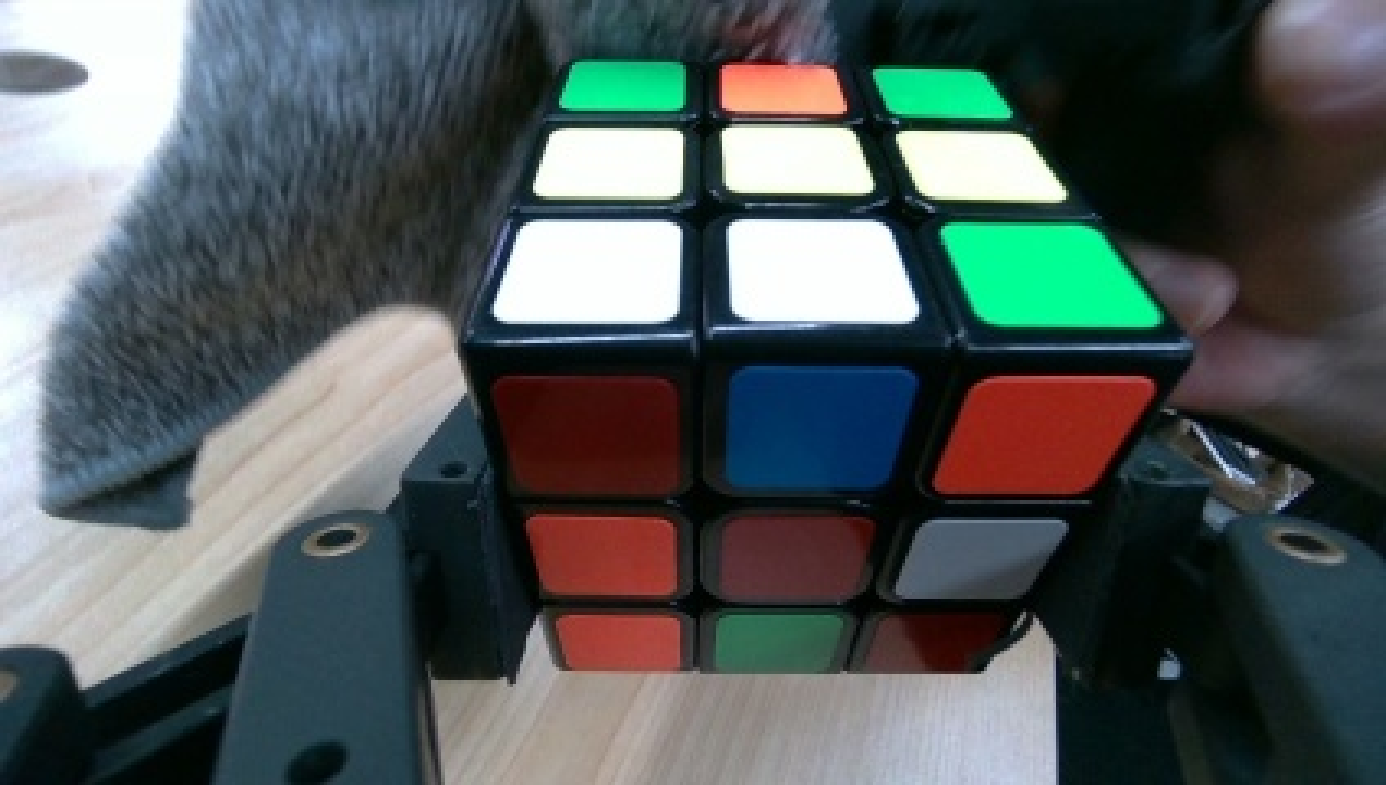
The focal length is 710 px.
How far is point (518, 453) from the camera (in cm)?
7.1
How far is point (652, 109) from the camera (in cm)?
8.8
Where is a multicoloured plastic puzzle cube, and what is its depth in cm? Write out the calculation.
Pixel: (825, 348)
Endpoints: (469, 367), (1181, 367)
Apparent size = 1181 - 469 = 712 px
True size ≈ 6.3 cm
Distance from the camera = focal length · true size / apparent size = 710 · 6.3 / 712 = 6.3 cm
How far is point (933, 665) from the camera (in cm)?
9.9
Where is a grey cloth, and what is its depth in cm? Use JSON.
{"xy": [387, 135], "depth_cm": 12.1}
